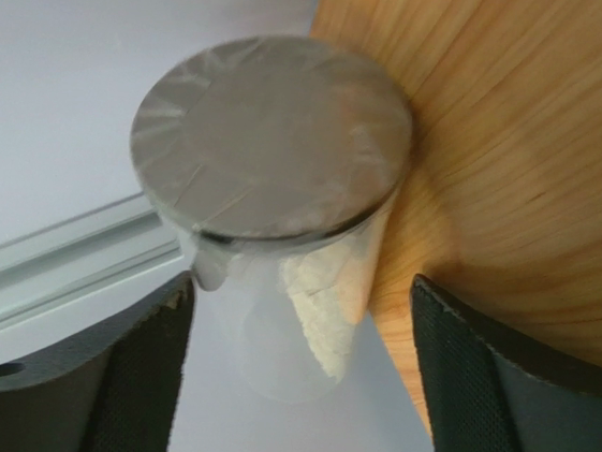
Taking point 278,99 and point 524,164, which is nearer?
point 524,164

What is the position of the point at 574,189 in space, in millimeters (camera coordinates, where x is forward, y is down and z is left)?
(78, -6, -47)

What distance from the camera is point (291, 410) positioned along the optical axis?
240 mm

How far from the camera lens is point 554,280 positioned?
0.301 ft

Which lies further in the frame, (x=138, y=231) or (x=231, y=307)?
(x=138, y=231)

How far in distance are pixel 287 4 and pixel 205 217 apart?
86mm

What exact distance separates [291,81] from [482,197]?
2.08 inches

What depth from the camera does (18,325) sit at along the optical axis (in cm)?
22.7

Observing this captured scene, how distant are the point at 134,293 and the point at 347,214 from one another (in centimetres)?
18.1

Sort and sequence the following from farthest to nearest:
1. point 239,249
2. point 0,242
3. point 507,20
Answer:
point 0,242, point 239,249, point 507,20

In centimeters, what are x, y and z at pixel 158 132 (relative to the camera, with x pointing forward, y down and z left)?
(10.6, -2.1, 3.3)

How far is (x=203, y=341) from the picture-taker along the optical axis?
0.243 m

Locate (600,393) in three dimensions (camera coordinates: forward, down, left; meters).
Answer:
(0.058, 0.021, -0.038)

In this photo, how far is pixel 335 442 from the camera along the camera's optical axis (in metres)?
0.238

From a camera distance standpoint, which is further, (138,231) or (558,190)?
(138,231)

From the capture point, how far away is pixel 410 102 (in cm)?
11.2

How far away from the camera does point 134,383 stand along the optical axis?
9.6 centimetres

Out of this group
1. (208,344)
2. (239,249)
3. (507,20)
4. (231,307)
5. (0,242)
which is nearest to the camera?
(507,20)

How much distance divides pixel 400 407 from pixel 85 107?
20.5 centimetres

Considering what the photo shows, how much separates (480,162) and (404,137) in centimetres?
1.8

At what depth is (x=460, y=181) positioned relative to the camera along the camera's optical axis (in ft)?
0.347

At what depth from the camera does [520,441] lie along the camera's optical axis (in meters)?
0.074
